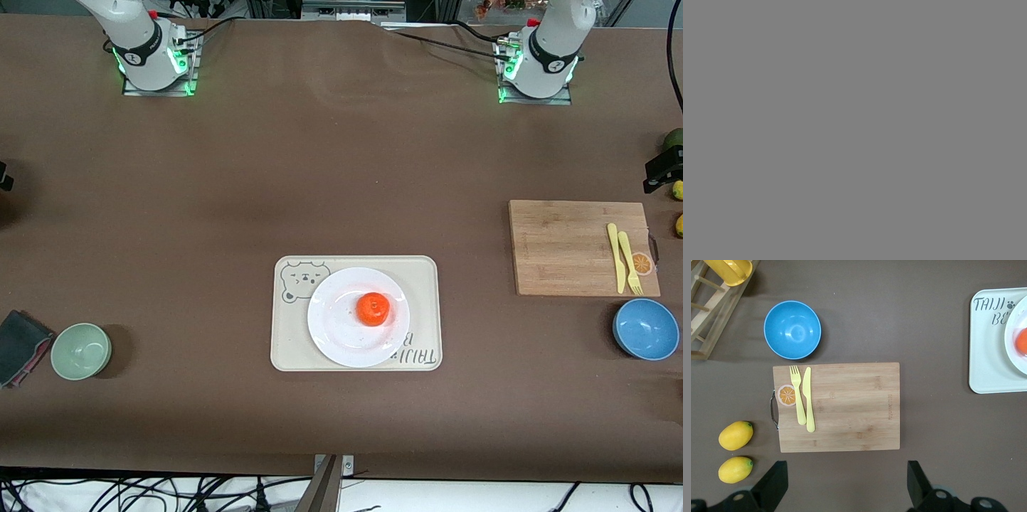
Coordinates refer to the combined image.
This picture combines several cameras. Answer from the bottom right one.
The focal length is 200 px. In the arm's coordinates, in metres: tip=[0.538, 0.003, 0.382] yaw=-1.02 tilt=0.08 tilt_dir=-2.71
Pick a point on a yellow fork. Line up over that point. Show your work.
Yellow fork: at (799, 398)
Spot straight below the gripper: (858, 387)
Offset right in the image: about -0.154 m
Offset up in the image: about -0.024 m
Image right, in the arm's axes = (cos(yaw), sin(yaw)) = (cos(-1.02), sin(-1.02)) = (0.523, -0.852)
Image up, in the arm's axes = (-sin(yaw), cos(yaw)) = (0.852, 0.523)
Move = offset right * image right + offset up * image up = -0.154 * (0.523, -0.852) + (-0.024) * (0.852, 0.523) = (-0.101, 0.119) m
Goal = tip + move = (0.538, 0.003) + (-0.101, 0.119) = (0.437, 0.122) m
Distance to move = sqrt((-0.101)^2 + 0.119^2) = 0.156 m
Lined up already (within 0.02 m)? 0.156 >= 0.02, so no
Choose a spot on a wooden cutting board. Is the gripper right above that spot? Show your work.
Wooden cutting board: at (848, 409)
Spot straight below the gripper: (858, 387)
Offset right in the image: about -0.025 m
Offset up in the image: about -0.058 m
Image right, in the arm's axes = (cos(yaw), sin(yaw)) = (cos(-1.02), sin(-1.02)) = (0.523, -0.852)
Image up, in the arm's axes = (-sin(yaw), cos(yaw)) = (0.852, 0.523)
Move = offset right * image right + offset up * image up = -0.025 * (0.523, -0.852) + (-0.058) * (0.852, 0.523) = (-0.062, -0.009) m
Goal = tip + move = (0.538, 0.003) + (-0.062, -0.009) = (0.476, -0.006) m
Distance to move = sqrt((-0.062)^2 + (-0.009)^2) = 0.063 m
Lined up (within 0.02 m)? 0.063 >= 0.02, so no
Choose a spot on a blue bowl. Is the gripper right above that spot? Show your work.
Blue bowl: at (793, 329)
Spot straight below the gripper: (858, 387)
Offset right in the image: about -0.162 m
Offset up in the image: about 0.153 m
Image right, in the arm's axes = (cos(yaw), sin(yaw)) = (cos(-1.02), sin(-1.02)) = (0.523, -0.852)
Image up, in the arm's axes = (-sin(yaw), cos(yaw)) = (0.852, 0.523)
Move = offset right * image right + offset up * image up = -0.162 * (0.523, -0.852) + 0.153 * (0.852, 0.523) = (0.046, 0.218) m
Goal = tip + move = (0.538, 0.003) + (0.046, 0.218) = (0.584, 0.221) m
Distance to move = sqrt(0.046^2 + 0.218^2) = 0.223 m
Lined up (within 0.02 m)? 0.223 >= 0.02, so no
